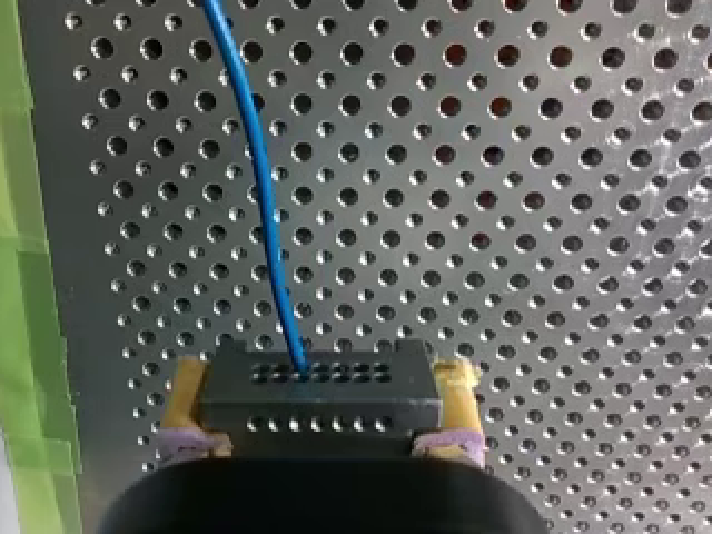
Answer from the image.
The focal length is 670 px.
what is distance of point column 512, row 41 to the camera
27.4 centimetres

How far from point column 90, row 121 is the desk at column 564, row 223?
21.7 centimetres

Need depth of point column 90, row 121 from the camera.
29.1 centimetres

I want to know how far the desk at column 564, row 223 is from the camera.
31.2 centimetres

Tell me the distance from the viewpoint to point column 541, row 134.
29.2 centimetres

What's the range from the camera to point column 512, row 394?
35.8 centimetres

